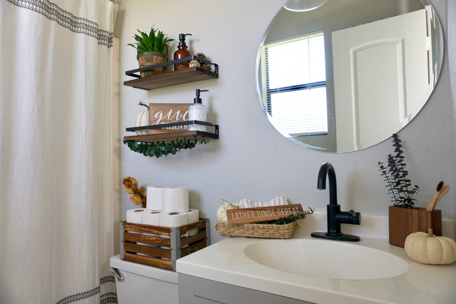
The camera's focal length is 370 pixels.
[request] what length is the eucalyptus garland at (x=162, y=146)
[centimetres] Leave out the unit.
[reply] 35.5
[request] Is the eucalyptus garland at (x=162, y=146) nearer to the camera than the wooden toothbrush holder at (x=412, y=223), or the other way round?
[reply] wooden toothbrush holder
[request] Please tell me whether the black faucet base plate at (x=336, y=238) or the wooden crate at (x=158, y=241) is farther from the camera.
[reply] wooden crate
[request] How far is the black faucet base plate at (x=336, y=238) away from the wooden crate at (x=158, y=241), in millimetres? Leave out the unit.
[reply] 644
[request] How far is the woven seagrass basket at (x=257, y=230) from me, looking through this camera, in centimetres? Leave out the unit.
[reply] 124.6
